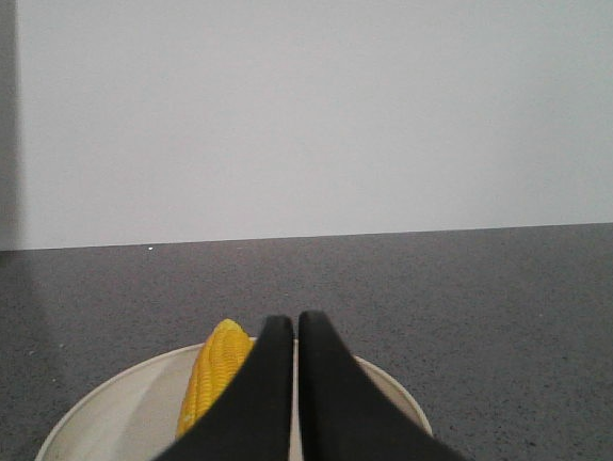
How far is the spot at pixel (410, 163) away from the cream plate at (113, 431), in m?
approx. 0.487 metres

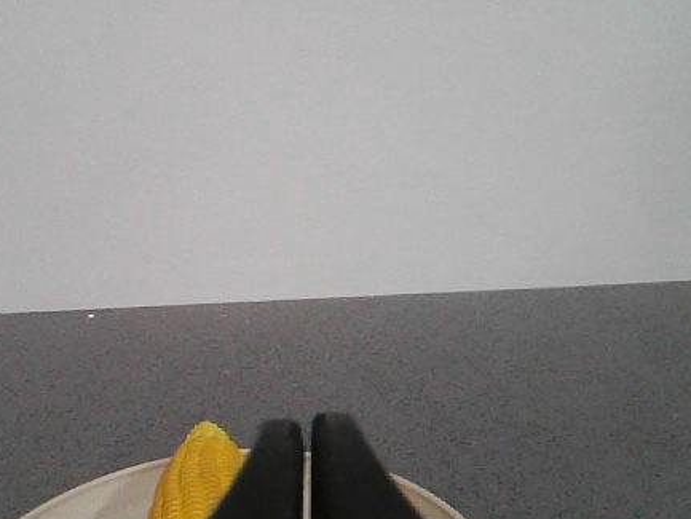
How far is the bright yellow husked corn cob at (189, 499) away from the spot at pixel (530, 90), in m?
approx. 0.488 metres

